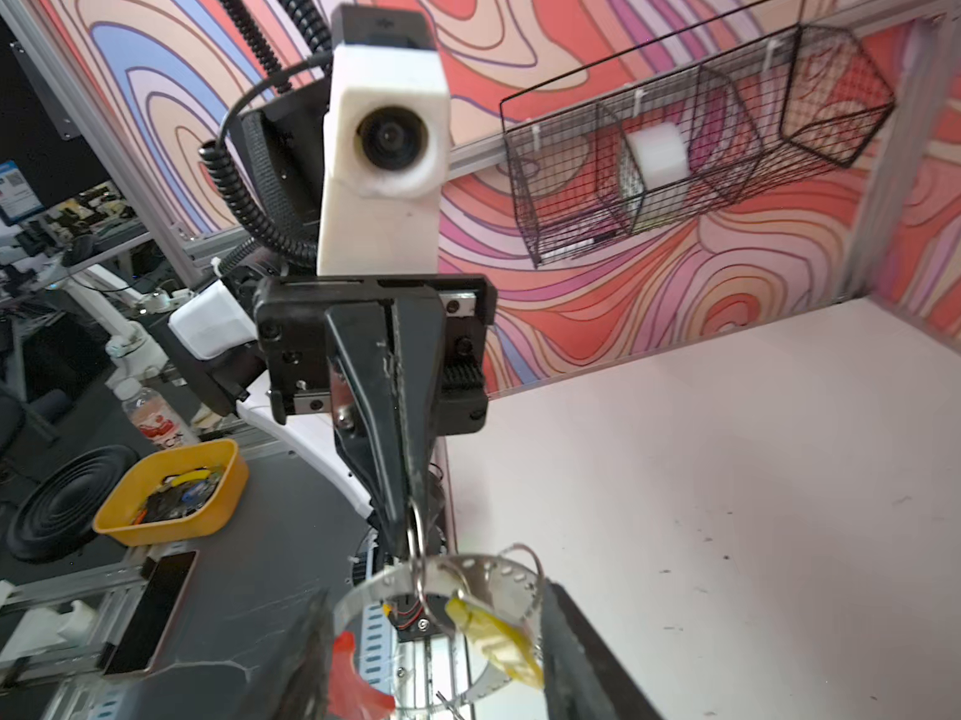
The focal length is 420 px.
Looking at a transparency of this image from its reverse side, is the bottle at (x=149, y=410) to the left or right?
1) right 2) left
1
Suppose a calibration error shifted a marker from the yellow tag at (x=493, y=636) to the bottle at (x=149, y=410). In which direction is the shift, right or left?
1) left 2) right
1
